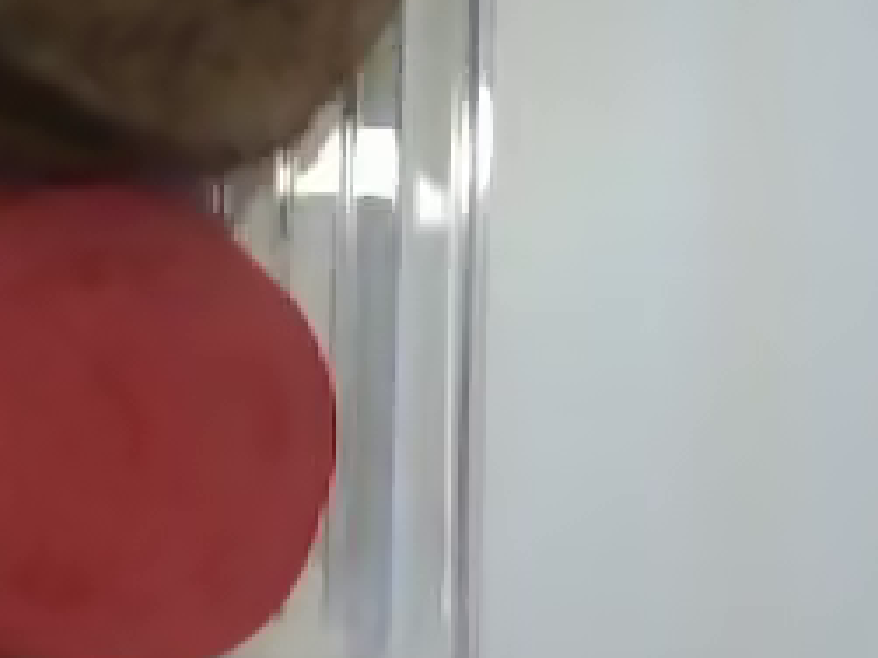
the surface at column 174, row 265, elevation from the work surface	2.4 centimetres
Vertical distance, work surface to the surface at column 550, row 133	0.0 centimetres
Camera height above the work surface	30.8 centimetres
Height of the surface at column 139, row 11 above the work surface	4.5 centimetres
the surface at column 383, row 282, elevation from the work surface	0.0 centimetres
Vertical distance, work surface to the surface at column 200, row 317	2.1 centimetres
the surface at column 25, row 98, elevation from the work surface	4.6 centimetres
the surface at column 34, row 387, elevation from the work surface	3.6 centimetres
